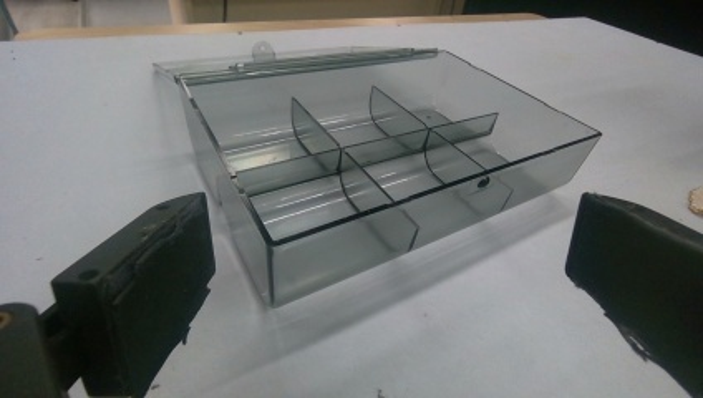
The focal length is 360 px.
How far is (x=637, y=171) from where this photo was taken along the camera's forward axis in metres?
0.251

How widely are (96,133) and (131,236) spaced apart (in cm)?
19.3

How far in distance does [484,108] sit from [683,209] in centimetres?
13.6

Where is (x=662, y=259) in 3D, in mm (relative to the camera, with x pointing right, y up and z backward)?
(54, -10, -62)

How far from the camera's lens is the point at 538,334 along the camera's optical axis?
0.144 metres

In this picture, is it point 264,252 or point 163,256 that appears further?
point 264,252

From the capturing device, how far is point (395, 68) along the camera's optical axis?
24.5 centimetres

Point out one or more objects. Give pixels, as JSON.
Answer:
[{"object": "divided box", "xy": [373, 184]}]

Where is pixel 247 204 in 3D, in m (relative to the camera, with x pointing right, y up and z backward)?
(-0.033, -0.002, -0.114)

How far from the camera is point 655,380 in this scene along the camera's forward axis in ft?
0.441

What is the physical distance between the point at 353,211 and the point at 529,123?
12.4cm

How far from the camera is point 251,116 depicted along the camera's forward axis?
0.212 meters

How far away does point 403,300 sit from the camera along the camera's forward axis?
149 mm

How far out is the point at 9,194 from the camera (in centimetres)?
16.9

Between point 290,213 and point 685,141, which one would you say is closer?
point 290,213

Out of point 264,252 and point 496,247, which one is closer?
point 264,252

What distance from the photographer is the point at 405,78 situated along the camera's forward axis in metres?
0.255

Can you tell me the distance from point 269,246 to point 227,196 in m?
0.045
